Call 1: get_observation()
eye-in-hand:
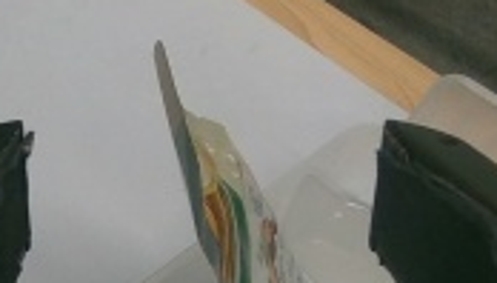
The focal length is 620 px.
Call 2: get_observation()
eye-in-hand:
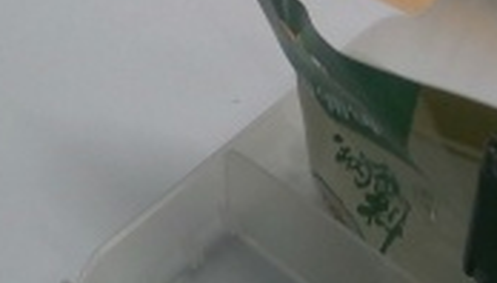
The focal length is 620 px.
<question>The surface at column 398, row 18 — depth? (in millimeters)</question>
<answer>approx. 328 mm</answer>
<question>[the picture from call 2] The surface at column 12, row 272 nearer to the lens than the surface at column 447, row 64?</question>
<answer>yes</answer>
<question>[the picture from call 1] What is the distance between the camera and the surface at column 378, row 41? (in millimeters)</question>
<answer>approx. 432 mm</answer>
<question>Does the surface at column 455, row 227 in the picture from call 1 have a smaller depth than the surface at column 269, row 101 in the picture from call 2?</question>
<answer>yes</answer>
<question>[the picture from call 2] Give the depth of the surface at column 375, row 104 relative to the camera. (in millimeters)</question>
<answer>approx. 150 mm</answer>
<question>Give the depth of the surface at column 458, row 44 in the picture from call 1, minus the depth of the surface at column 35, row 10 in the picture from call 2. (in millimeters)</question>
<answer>982 mm</answer>
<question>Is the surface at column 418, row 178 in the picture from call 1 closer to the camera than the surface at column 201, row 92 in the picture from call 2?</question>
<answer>yes</answer>
